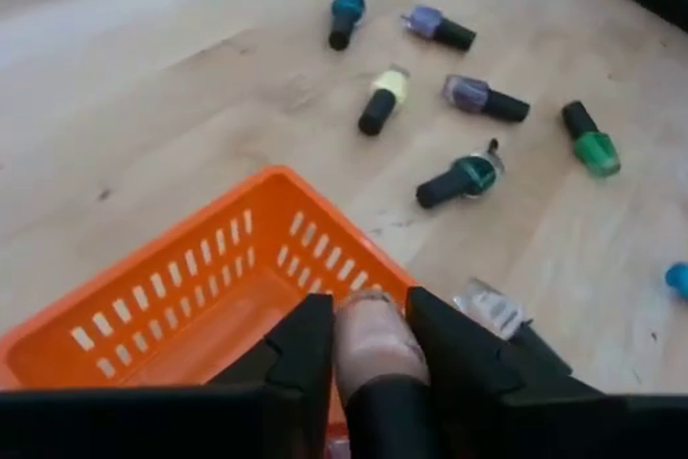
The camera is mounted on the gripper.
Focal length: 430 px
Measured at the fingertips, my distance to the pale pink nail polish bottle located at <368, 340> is 2.5cm.
